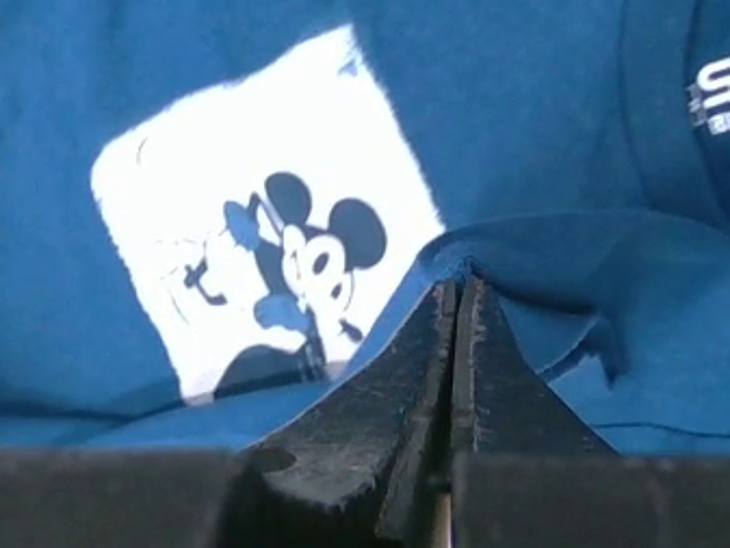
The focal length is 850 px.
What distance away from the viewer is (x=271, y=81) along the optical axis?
34.3 centimetres

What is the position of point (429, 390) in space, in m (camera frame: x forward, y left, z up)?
(0.098, -0.008, -0.013)

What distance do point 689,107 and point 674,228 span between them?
39mm

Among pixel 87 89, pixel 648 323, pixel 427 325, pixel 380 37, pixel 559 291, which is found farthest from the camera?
pixel 87 89

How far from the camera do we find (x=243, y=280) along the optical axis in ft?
1.301

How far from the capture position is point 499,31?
282mm

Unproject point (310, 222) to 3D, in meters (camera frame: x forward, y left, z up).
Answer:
(0.360, 0.022, 0.022)

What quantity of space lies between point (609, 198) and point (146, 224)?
229 mm

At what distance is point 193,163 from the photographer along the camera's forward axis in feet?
1.266

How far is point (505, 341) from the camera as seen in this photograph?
0.113 metres

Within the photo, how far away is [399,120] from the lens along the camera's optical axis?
317 millimetres

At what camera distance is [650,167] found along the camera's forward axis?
26.9cm

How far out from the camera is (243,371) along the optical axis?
41.9cm

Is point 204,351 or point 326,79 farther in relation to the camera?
point 204,351

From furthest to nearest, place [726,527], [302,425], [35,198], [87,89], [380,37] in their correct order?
[35,198], [87,89], [380,37], [302,425], [726,527]

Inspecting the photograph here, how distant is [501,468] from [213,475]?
0.038 feet

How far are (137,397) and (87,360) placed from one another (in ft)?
0.121

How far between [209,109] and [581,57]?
16.9cm

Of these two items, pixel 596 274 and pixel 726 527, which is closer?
pixel 726 527

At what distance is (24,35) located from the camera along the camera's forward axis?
1.353ft

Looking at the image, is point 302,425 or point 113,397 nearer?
point 302,425

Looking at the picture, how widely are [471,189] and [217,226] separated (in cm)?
13.2

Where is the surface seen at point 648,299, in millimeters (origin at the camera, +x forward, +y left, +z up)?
(255, -87, -8)
